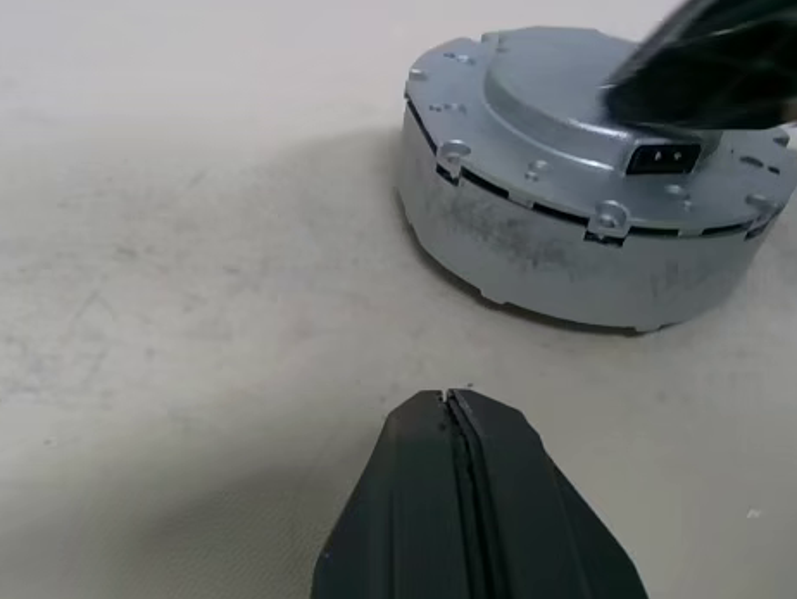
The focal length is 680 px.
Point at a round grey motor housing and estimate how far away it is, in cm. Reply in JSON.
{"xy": [585, 218], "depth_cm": 13.5}
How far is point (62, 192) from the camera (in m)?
0.17
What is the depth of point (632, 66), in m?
0.14
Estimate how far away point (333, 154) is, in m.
0.20
